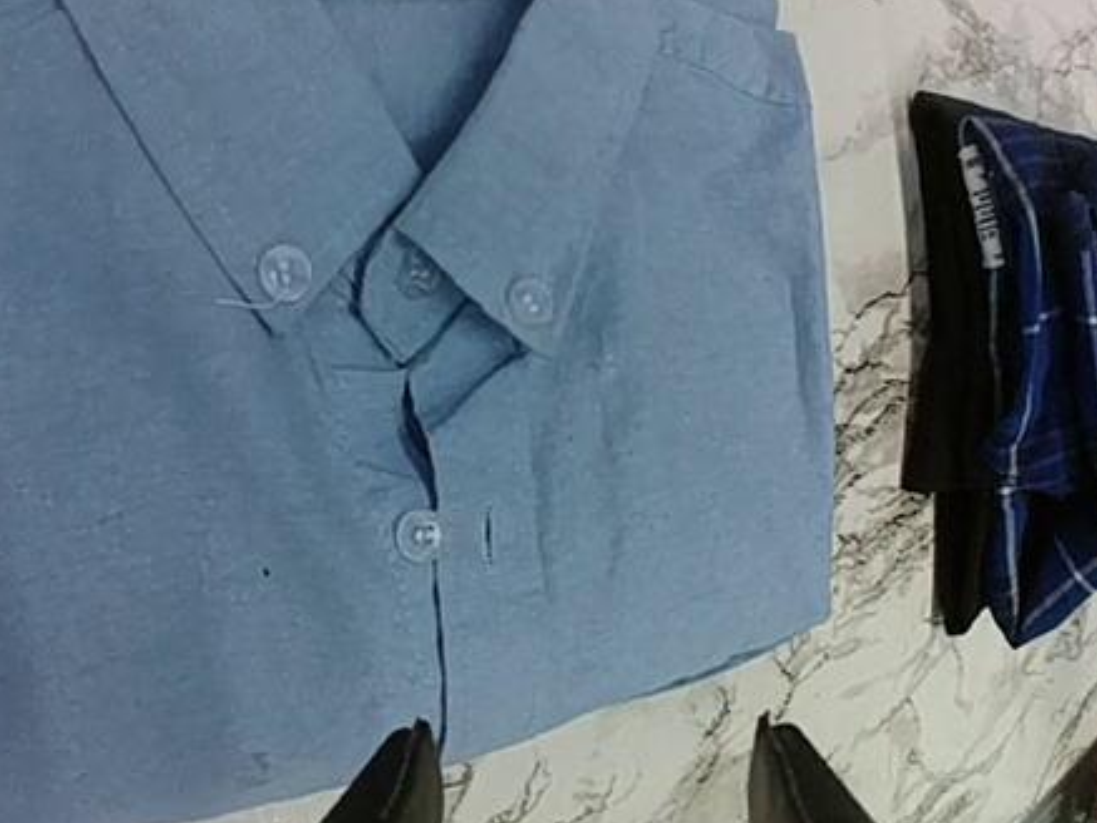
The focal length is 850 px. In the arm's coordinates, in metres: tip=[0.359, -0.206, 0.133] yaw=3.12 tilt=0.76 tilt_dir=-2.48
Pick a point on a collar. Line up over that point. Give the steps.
Collar: pixel (274, 141)
Spot straight below the gripper: (343, 595)
Offset right in the image ≈ -0.013 m
Offset up in the image ≈ 0.093 m
Image right, in the arm's axes = (cos(yaw), sin(yaw)) = (cos(3.12), sin(3.12)) = (-1.000, 0.022)
Image up, in the arm's axes = (-sin(yaw), cos(yaw)) = (-0.022, -1.000)
Move = offset right * image right + offset up * image up = -0.013 * (-1.000, 0.022) + 0.093 * (-0.022, -1.000) = (0.011, -0.093) m
Target = tip + move = (0.359, -0.206) + (0.011, -0.093) = (0.370, -0.299) m
Length of the move = sqrt(0.011^2 + (-0.093)^2) = 0.094 m
Lined up to begin with (within 0.02 m)? 0.094 >= 0.02, so no
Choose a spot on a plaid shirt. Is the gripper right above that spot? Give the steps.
Plaid shirt: pixel (1083, 222)
Spot straight below the gripper: (343, 595)
Offset right in the image ≈ 0.274 m
Offset up in the image ≈ 0.095 m
Image right, in the arm's axes = (cos(yaw), sin(yaw)) = (cos(3.12), sin(3.12)) = (-1.000, 0.022)
Image up, in the arm's axes = (-sin(yaw), cos(yaw)) = (-0.022, -1.000)
Move = offset right * image right + offset up * image up = 0.274 * (-1.000, 0.022) + 0.095 * (-0.022, -1.000) = (-0.276, -0.089) m
Target = tip + move = (0.359, -0.206) + (-0.276, -0.089) = (0.083, -0.295) m
Length of the move = sqrt((-0.276)^2 + (-0.089)^2) = 0.290 m
Lined up (within 0.02 m)? 0.290 >= 0.02, so no
